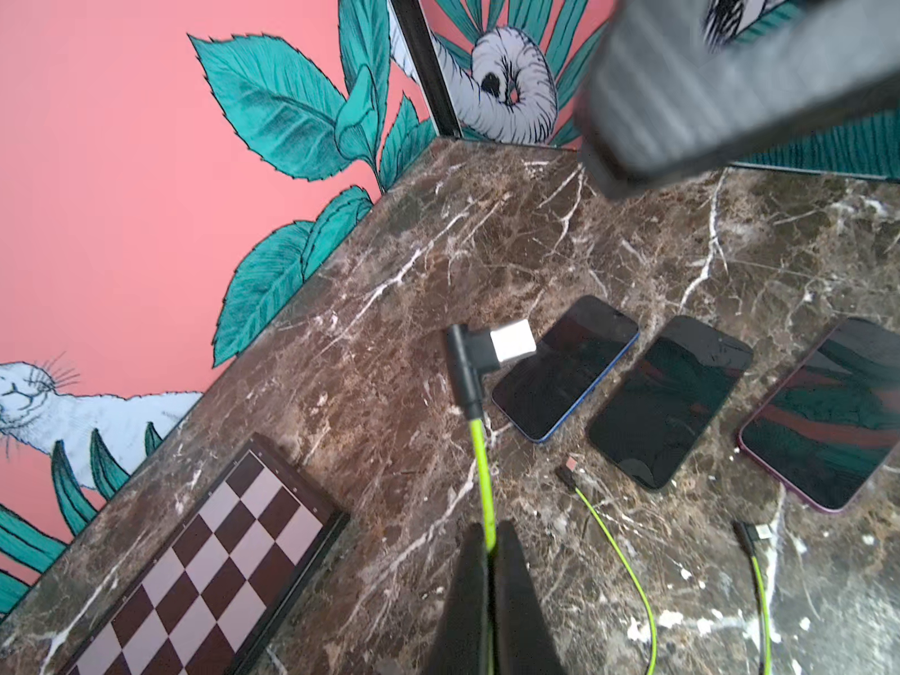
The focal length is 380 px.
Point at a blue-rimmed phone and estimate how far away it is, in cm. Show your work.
Position in the image: (551, 381)
Opposite edges: (512, 421), (617, 310)
Size in the image = √((617 - 512)² + (421 - 310)²) = 153 px
Real size ≈ 14.6 cm
Depth = focal length · real size / size in the image = 380 · 14.6 / 153 = 36.3 cm
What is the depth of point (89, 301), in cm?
41.1
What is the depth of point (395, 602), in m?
0.301
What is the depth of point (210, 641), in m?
0.294
